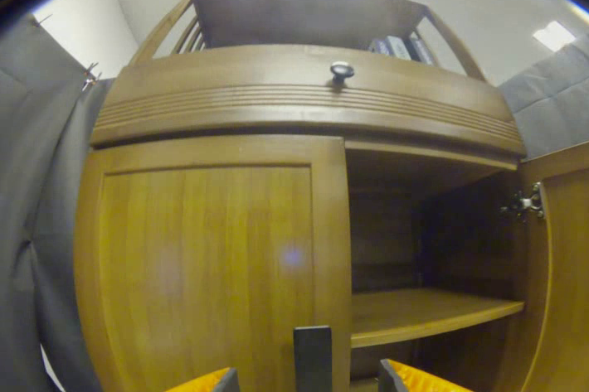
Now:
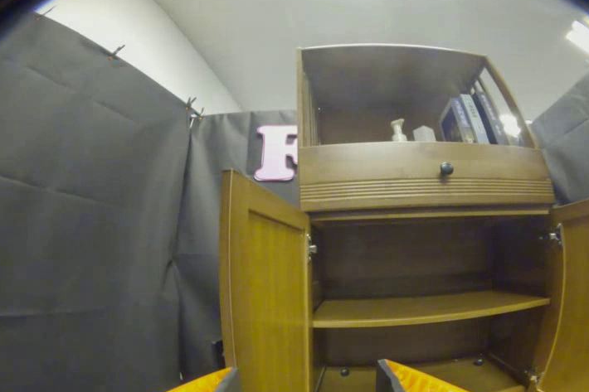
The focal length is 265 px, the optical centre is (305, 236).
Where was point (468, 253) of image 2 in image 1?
[386, 235]
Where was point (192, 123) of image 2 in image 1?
[85, 88]
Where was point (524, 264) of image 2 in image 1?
[475, 252]
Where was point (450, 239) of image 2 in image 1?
[358, 215]
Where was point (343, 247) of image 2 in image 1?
hidden
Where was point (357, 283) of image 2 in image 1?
hidden
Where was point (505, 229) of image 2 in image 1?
[442, 202]
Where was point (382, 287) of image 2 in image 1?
hidden
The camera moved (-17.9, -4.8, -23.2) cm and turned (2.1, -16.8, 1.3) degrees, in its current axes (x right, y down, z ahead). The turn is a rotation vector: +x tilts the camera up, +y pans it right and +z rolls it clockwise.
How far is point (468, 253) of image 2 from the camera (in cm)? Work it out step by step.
Same point in image 1: (386, 235)
Lens distortion: too large to triangulate
Depth: about 74.2 cm
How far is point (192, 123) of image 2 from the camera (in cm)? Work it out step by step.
Same point in image 1: (85, 88)
Lens distortion: too large to triangulate
Depth: about 123.1 cm
